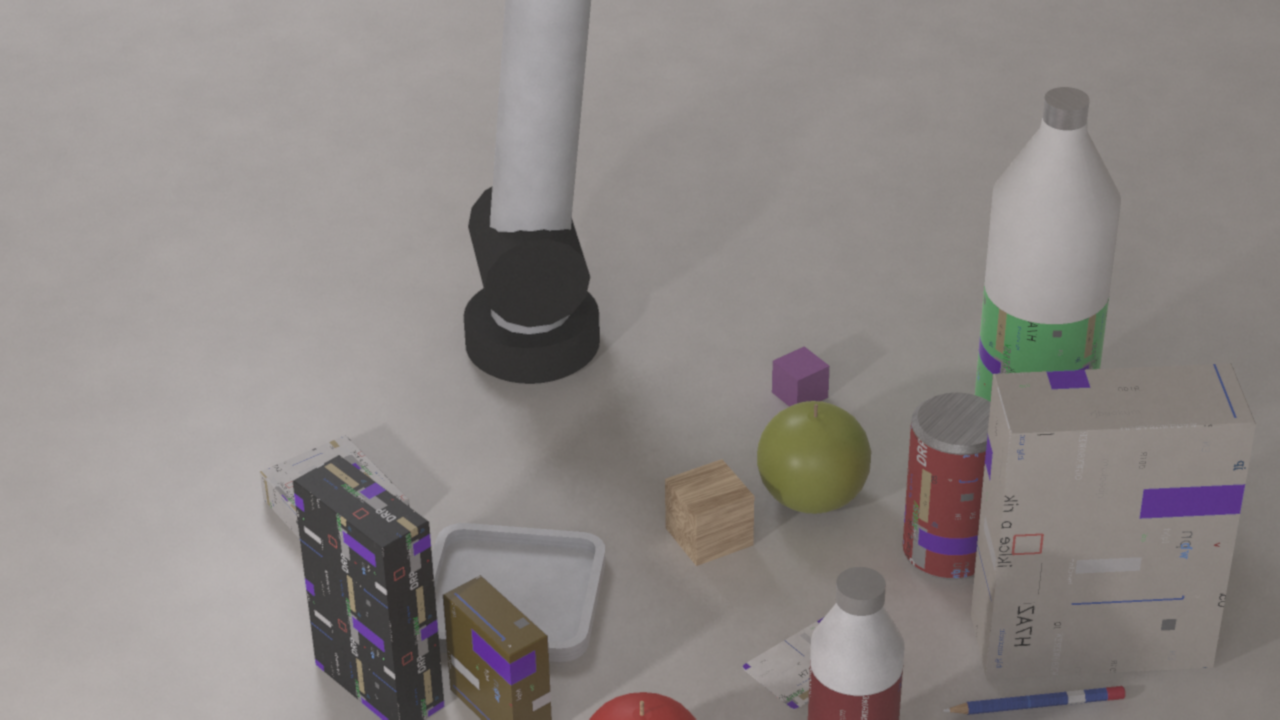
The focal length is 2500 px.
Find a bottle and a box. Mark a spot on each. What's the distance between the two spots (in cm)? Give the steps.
Bottle: at (856, 654), depth ≈ 152.0 cm
Box: at (495, 655), depth ≈ 159.5 cm
Gap in the image plane ≈ 22.4 cm
Depth gap = 159.5 − 152.0 = 7.5 cm
Distance = √(gap in the image plane² + depth gap²) = √(22.4² + 7.5²) = 23.6 cm
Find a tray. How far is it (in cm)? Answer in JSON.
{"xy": [527, 577], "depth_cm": 176.2}
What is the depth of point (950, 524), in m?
1.72
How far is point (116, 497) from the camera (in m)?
1.84
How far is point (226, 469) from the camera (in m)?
1.86
